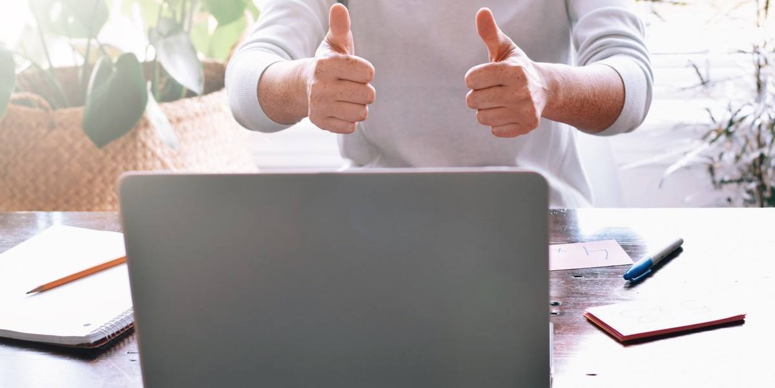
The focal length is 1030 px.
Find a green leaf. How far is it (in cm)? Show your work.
Location: (115, 99)
Opposite edges: (98, 147), (130, 53)
Size in pixels = sqrt((130 - 98)^2 + (147 - 53)^2) = 99 px
Physical size: about 14.5 cm
Depth = focal length * physical size / size in pixels = 1030 * 14.5 / 99 = 150.9 cm
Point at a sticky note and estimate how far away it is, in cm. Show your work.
Location: (659, 317)
Opposite edges: (588, 319), (743, 313)
Size in pixels = sqrt((743 - 588)^2 + (319 - 313)^2) = 155 px
Physical size: about 11.6 cm
Depth = focal length * physical size / size in pixels = 1030 * 11.6 / 155 = 77.1 cm
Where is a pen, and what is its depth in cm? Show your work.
Location: (650, 261)
Opposite edges: (624, 279), (682, 239)
Size in pixels = sqrt((682 - 624)^2 + (279 - 239)^2) = 70 px
Physical size: about 5.9 cm
Depth = focal length * physical size / size in pixels = 1030 * 5.9 / 70 = 86.8 cm
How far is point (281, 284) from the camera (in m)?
0.63
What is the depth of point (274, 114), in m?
1.11
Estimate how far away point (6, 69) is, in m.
1.43
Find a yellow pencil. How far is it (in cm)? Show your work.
Location: (79, 275)
Opposite edges: (27, 292), (125, 258)
Size in pixels = sqrt((125 - 27)^2 + (292 - 258)^2) = 104 px
Physical size: about 8.8 cm
Depth = focal length * physical size / size in pixels = 1030 * 8.8 / 104 = 87.2 cm
